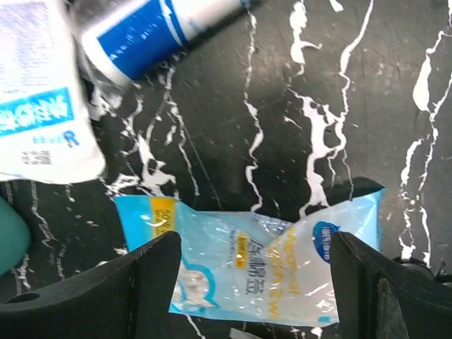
Input: Which way, left or right, would the white packet near x=48, y=143 travel in the picture if someone kicked it straight at the blue packet near x=252, y=267?
A: right B: left
Output: A
Input: Moving the blue packet near x=252, y=267 only sideways to close the gap with the white packet near x=48, y=143, does it go left or right?
A: left B: right
Output: A
